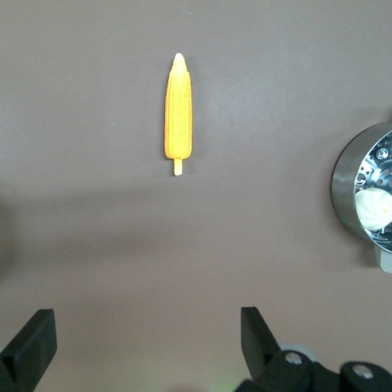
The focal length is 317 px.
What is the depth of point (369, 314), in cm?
64.4
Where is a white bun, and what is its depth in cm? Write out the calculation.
Pixel: (375, 208)
Opposite edges: (368, 188), (383, 227)
Size in pixels = sqrt((383 - 368)^2 + (227 - 188)^2) = 42 px
Actual size ≈ 7.4 cm
Distance = focal length * actual size / size in pixels = 317 * 7.4 / 42 = 55.9 cm
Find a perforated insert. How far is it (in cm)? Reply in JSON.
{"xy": [389, 188], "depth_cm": 59.4}
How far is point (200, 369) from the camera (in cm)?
67.4
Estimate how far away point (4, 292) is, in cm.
64.8
